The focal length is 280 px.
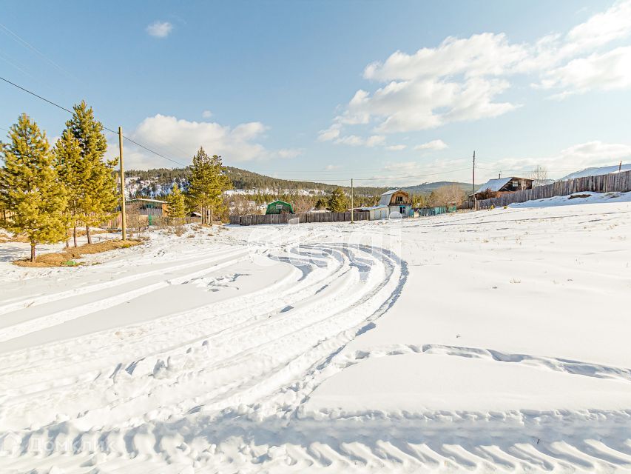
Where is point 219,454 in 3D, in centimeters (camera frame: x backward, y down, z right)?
(-230, 178, -78)

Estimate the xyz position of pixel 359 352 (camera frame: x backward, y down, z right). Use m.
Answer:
(-3.67, 1.54, 0.61)

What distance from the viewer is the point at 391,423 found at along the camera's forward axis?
7.88 ft

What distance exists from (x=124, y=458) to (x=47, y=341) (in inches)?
133

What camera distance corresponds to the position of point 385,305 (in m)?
5.59

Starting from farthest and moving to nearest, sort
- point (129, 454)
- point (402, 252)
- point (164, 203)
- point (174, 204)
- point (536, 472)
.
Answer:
point (164, 203)
point (174, 204)
point (402, 252)
point (129, 454)
point (536, 472)

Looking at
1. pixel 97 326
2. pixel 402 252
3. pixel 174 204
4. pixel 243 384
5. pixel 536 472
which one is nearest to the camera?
pixel 536 472

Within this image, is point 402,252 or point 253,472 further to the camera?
point 402,252

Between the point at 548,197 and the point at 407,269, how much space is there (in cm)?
2992

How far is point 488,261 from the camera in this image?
852 centimetres

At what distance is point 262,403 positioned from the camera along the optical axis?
2822 millimetres

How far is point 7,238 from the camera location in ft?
67.6

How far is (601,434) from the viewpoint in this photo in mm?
2032

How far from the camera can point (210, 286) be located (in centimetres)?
750

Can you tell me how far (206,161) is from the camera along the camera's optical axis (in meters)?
40.6

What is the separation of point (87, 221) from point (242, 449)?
2312 cm

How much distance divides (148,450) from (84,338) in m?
3.04

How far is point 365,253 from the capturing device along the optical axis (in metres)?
11.9

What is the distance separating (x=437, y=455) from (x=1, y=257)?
69.0 feet

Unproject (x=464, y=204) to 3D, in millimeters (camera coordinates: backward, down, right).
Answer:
(-53608, -6449, 29616)

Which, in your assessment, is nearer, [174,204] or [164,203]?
[174,204]

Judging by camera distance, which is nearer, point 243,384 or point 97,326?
point 243,384

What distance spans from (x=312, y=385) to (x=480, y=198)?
206 ft
